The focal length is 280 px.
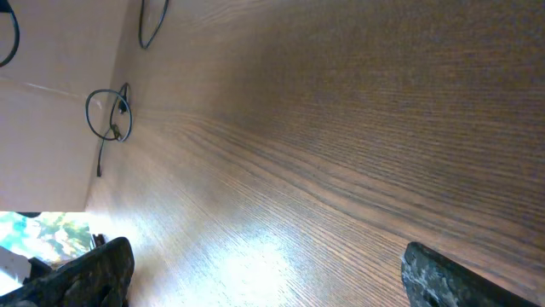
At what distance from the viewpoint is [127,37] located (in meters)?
0.874

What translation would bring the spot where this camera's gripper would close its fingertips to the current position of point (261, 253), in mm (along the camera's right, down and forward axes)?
(-8, 52, 144)

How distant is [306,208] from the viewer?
0.207 metres

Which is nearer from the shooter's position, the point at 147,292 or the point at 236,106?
the point at 236,106

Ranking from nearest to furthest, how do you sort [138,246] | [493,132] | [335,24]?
[493,132]
[335,24]
[138,246]

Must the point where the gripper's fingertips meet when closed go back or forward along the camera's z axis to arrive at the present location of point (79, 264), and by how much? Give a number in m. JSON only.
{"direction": "back", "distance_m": 0.024}

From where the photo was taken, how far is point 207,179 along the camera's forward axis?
331 millimetres

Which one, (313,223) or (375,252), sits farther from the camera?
(313,223)

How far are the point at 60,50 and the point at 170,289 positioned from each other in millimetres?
893

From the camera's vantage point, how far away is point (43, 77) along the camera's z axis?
85.7 cm

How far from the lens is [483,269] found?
0.124m

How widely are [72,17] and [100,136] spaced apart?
0.385 metres

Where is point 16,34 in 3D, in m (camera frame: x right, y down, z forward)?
(-0.728, -0.340, 0.788)

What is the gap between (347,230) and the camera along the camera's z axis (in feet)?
0.586

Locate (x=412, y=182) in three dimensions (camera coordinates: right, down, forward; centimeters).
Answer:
(7.9, 1.6, 15.3)

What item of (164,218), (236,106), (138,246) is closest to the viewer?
(236,106)

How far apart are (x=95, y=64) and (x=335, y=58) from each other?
99.3 centimetres

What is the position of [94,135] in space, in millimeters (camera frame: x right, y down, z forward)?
(-620, -64, 972)

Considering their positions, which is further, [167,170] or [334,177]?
[167,170]

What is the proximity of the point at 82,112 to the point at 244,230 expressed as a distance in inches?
36.98

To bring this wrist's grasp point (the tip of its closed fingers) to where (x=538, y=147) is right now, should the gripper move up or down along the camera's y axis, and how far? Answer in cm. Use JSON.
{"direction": "up", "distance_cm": 3.7}

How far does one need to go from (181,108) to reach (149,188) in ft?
0.534

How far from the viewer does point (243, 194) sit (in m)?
0.272

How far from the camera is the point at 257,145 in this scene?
0.265 metres

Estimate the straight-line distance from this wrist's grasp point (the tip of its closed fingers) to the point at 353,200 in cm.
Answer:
10.0

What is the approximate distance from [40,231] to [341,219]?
2.840 meters

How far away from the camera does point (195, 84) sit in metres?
0.402
